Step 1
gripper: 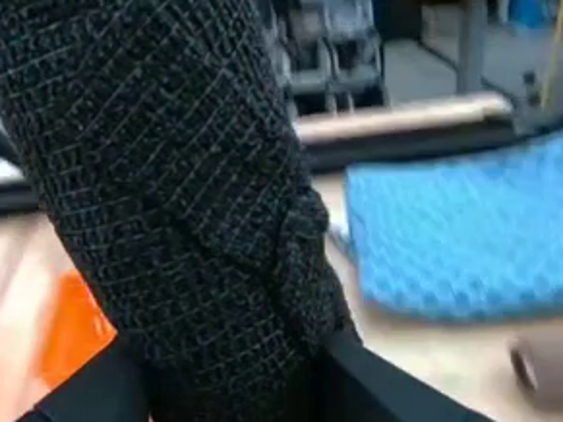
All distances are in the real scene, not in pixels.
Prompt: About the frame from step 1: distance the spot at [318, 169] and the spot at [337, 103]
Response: 170.5 cm.

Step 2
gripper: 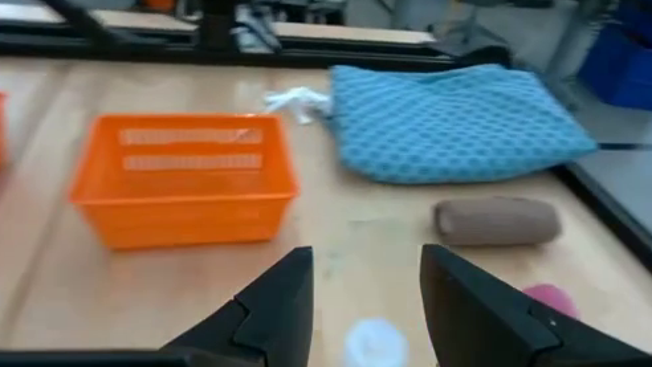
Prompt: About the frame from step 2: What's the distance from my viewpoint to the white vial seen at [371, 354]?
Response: 20.9 cm.

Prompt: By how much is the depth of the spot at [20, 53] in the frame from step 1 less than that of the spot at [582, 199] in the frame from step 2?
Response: 36.1 cm.

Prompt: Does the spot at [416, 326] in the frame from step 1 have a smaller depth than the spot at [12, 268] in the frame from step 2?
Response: No.

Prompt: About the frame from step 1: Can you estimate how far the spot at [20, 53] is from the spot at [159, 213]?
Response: 2.7 cm.

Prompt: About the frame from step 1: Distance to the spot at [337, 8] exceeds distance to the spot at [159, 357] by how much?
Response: 207.9 cm.

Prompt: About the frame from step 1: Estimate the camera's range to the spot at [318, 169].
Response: 66.7 cm.

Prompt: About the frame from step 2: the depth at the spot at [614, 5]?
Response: 279.1 cm.

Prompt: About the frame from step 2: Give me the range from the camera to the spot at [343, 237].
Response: 35.1 cm.

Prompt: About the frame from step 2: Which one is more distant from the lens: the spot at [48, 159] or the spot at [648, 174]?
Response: The spot at [648, 174].

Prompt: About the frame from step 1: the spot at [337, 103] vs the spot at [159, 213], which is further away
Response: The spot at [337, 103].

